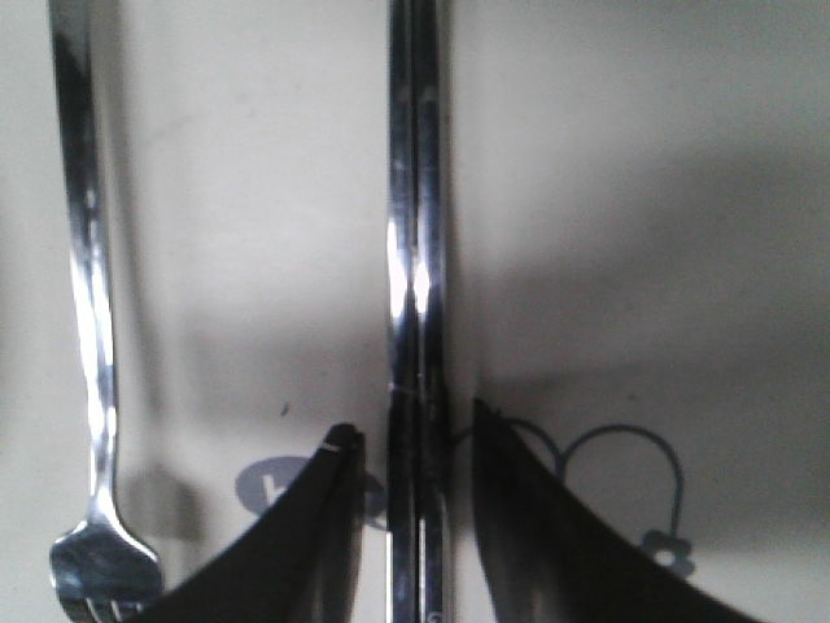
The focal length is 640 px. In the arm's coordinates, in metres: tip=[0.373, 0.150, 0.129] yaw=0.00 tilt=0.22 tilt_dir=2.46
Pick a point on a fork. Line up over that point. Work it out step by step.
Fork: at (105, 571)
Where the gripper would land: (434, 450)
Offset right in the image ≈ -0.063 m
Offset up in the image ≈ -0.023 m
Image right, in the arm's axes = (cos(yaw), sin(yaw)) = (cos(0.00), sin(0.00)) = (1.000, 0.000)
Image up, in the arm's axes = (-sin(yaw), cos(yaw)) = (0.000, 1.000)
Move = offset right × image right + offset up × image up = -0.063 × (1.000, 0.000) + (-0.023) × (0.000, 1.000) = (-0.063, -0.023) m
Goal = tip + move = (0.373, 0.150) + (-0.063, -0.023) = (0.310, 0.127) m
Distance to move = √((-0.063)² + (-0.023)²) = 0.067 m
Lined up before moving (within 0.02 m)? 0.067 ≥ 0.02, so no
